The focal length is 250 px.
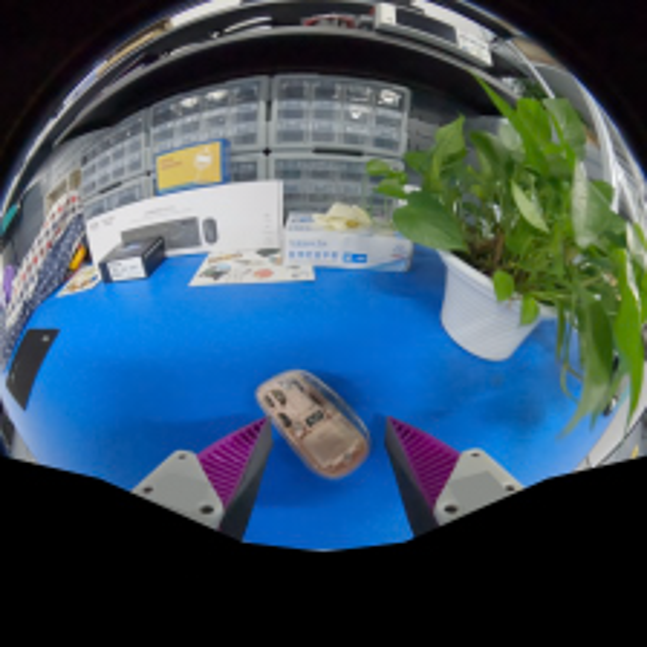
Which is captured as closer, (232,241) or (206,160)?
(206,160)

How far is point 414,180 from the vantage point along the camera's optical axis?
57.1 cm

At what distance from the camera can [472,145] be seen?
1.644 feet

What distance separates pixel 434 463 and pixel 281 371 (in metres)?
0.187

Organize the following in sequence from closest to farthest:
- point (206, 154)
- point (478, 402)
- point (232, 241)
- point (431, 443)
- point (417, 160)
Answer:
point (431, 443), point (478, 402), point (417, 160), point (206, 154), point (232, 241)

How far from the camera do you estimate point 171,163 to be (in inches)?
13.45

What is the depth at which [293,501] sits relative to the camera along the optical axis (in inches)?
6.01

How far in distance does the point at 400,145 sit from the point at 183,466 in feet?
1.932

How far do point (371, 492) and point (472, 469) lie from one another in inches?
4.31

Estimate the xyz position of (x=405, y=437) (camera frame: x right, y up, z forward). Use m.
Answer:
(0.045, -0.064, 0.125)

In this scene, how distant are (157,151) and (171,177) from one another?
12.5 cm

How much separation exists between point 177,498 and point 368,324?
11.26 inches

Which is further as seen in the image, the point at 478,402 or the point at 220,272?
the point at 220,272

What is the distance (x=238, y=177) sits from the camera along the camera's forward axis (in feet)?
1.436

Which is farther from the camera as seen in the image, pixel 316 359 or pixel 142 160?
pixel 142 160

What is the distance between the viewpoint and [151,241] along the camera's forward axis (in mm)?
413

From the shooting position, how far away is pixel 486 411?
8.49 inches

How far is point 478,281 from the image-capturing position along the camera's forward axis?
0.208 m

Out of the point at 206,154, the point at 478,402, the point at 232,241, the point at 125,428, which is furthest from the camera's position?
the point at 232,241

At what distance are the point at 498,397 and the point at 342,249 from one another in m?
0.325

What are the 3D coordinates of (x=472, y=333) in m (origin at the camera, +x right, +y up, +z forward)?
(0.179, -0.013, 0.268)

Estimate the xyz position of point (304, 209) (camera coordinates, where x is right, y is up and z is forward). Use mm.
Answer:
(-41, 242, 502)

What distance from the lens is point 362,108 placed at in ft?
1.184
